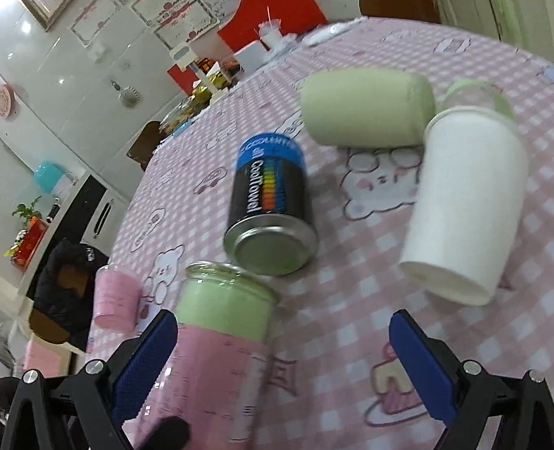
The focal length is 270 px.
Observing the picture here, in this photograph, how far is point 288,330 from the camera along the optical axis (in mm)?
173

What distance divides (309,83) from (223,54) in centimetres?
114.7

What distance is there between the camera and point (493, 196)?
0.089 metres

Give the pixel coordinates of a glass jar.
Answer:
[477, 96]

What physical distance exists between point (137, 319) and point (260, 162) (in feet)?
0.814

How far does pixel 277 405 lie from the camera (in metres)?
0.141

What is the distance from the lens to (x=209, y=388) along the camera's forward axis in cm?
12.1

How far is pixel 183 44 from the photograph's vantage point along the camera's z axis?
0.643 meters

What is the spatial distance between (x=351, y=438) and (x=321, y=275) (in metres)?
0.114

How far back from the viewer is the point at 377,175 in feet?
0.704

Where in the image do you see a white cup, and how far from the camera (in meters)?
(464, 207), 0.094 meters

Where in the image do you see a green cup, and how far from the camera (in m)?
[365, 106], 0.187 m

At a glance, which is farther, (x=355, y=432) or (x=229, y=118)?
(x=229, y=118)

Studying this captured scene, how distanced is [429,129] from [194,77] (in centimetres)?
111.9

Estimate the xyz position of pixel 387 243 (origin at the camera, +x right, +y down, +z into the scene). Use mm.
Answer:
(76, 12, 172)

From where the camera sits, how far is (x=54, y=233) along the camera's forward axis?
95.6cm

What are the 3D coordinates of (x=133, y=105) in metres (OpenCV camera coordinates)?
(-0.747, -0.637, 1.149)

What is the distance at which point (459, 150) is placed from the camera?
0.339 ft

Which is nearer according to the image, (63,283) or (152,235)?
(152,235)

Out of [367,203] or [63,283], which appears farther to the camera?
[63,283]
